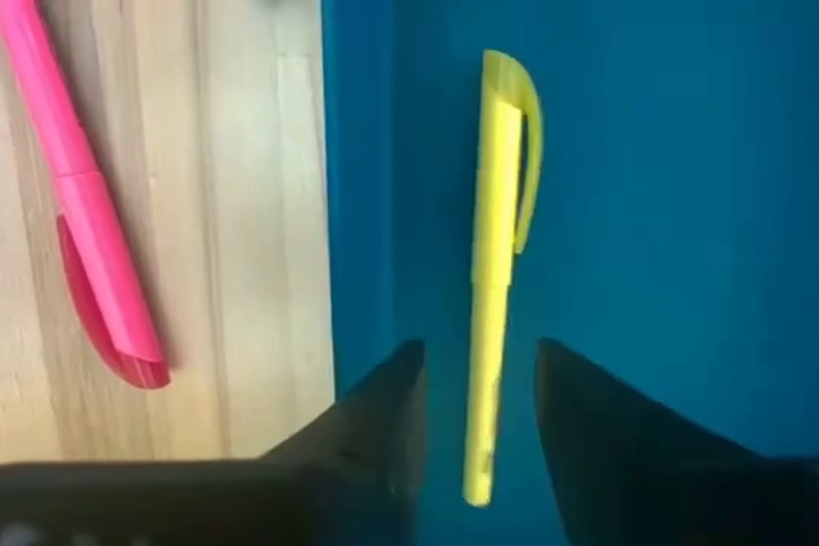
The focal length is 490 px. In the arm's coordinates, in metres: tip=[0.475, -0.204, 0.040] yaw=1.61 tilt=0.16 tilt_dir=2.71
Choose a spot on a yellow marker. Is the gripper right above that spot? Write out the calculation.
Yellow marker: at (493, 273)
Going straight down, the gripper lands at: (457, 304)
Error right in the picture ≈ 0.009 m
Error up in the picture ≈ 0.012 m
Picture right, in the arm's axes = (cos(yaw), sin(yaw)) = (cos(1.61), sin(1.61)) = (-0.039, 0.999)
Picture up, in the arm's axes = (-sin(yaw), cos(yaw)) = (-0.999, -0.039)
Move = error right · picture right + error up · picture up = 0.009 · (-0.039, 0.999) + 0.012 · (-0.999, -0.039) = (-0.012, 0.009) m
New position = tip + move = (0.475, -0.204) + (-0.012, 0.009) = (0.463, -0.195) m
Distance to move = √((-0.012)² + 0.009²) = 0.015 m
Lined up (within 0.02 m)? 0.015 < 0.02, so yes
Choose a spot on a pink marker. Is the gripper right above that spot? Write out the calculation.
Pink marker: at (88, 228)
Going straight down, the gripper lands at: (457, 304)
Error right in the picture ≈ -0.102 m
Error up in the picture ≈ 0.026 m
Picture right, in the arm's axes = (cos(yaw), sin(yaw)) = (cos(1.61), sin(1.61)) = (-0.039, 0.999)
Picture up, in the arm's axes = (-sin(yaw), cos(yaw)) = (-0.999, -0.039)
Move = error right · picture right + error up · picture up = -0.102 · (-0.039, 0.999) + 0.026 · (-0.999, -0.039) = (-0.022, -0.103) m
New position = tip + move = (0.475, -0.204) + (-0.022, -0.103) = (0.453, -0.307) m
Distance to move = √((-0.022)² + (-0.103)²) = 0.105 m
Lined up (within 0.02 m)? 0.105 ≥ 0.02, so no
